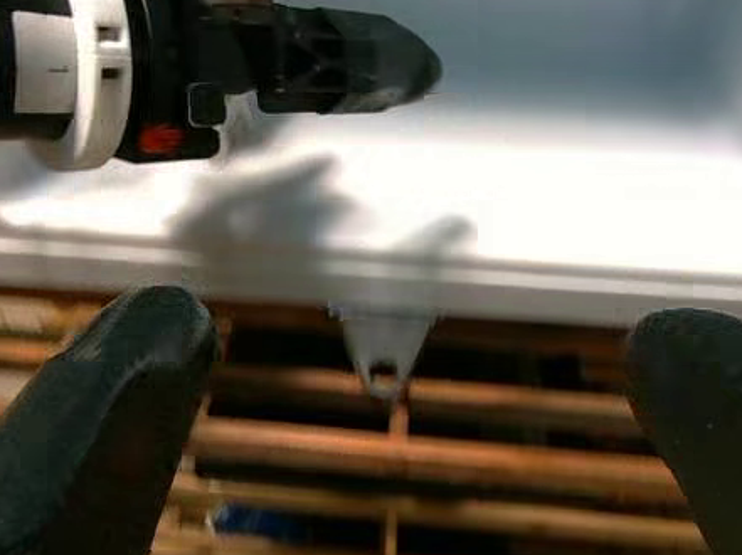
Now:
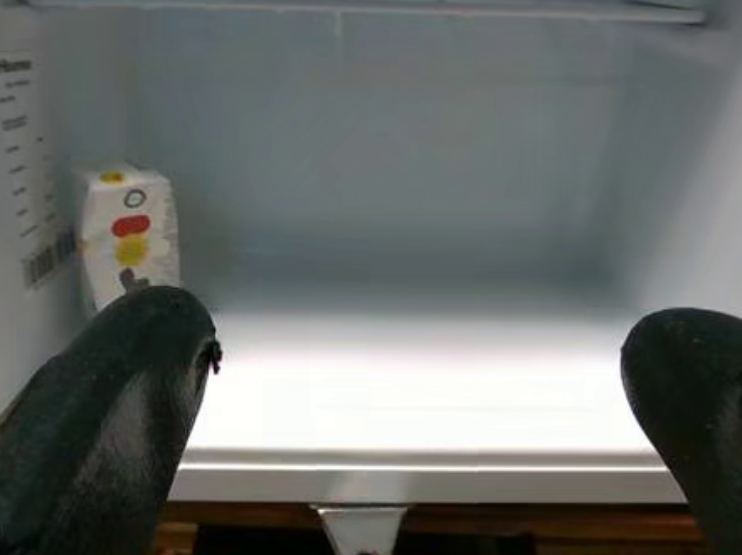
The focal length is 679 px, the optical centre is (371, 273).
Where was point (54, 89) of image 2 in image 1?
out of view
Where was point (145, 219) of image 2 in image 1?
out of view
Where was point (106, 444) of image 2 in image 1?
on the gripper
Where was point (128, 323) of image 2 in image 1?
on the gripper
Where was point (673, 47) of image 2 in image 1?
out of view
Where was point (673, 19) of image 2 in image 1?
out of view
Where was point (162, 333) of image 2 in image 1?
on the gripper
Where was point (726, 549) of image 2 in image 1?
on the gripper
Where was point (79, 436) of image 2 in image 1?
on the gripper
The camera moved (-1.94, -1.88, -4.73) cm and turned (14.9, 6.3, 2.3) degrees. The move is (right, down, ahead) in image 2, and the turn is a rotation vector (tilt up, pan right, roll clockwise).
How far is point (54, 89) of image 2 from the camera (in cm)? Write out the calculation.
Same point in image 1: out of view, so can't triangulate
Estimated depth ≈ 35.4 cm
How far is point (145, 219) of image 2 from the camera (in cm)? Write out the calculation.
Same point in image 1: out of view, so can't triangulate
Estimated depth ≈ 35.7 cm
